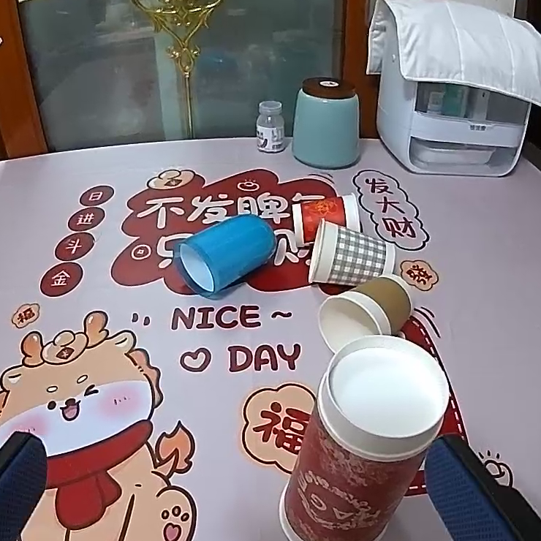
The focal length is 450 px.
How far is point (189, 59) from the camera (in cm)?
75.5
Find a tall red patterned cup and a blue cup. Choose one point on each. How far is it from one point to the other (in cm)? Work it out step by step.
Tall red patterned cup: pixel (381, 403), depth ≈ 20.2 cm
Blue cup: pixel (227, 251), depth ≈ 47.9 cm
Gap in the image plane ≈ 13.0 cm
Depth gap = 47.9 - 20.2 = 27.7 cm
Straight-line distance = sqrt(gap in the image plane^2 + depth gap^2) = sqrt(13.0^2 + 27.7^2) = 30.6 cm
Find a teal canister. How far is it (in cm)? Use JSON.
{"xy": [328, 102], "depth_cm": 63.6}
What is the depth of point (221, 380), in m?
0.419
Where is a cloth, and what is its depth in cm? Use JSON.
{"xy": [458, 43], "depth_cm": 52.7}
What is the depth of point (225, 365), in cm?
43.3
